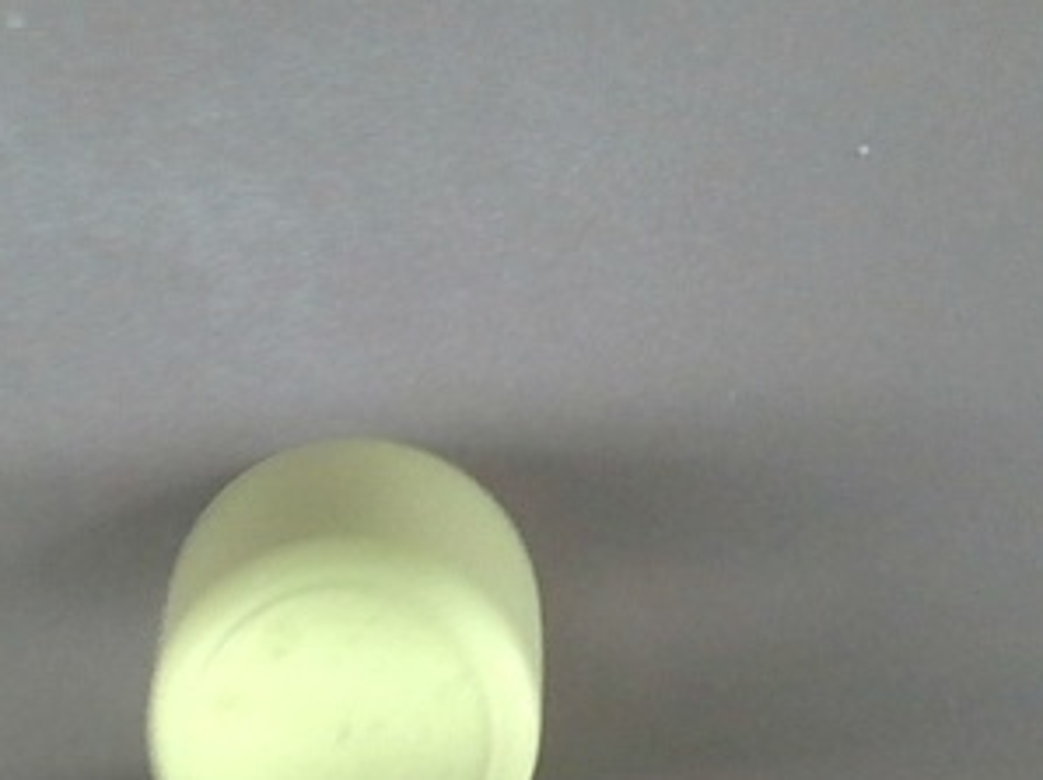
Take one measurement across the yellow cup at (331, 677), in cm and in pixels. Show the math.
Real span ≈ 5.6 cm
Endpoints: (156, 655), (545, 704)
Span in pixels = √((545 − 156)² + (704 − 655)²) = 392 px
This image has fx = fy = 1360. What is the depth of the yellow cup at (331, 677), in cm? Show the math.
Depth = focal length × real span ÷ span in pixels = 1360 × 5.6 ÷ 392 = 19.4 cm
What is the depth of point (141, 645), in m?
0.272
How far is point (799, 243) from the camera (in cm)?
26.2
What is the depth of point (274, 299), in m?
0.263
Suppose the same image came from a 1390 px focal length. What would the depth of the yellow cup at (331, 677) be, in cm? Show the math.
Depth = focal length × real span ÷ span in pixels = 1390 × 5.6 ÷ 392 = 19.9 cm
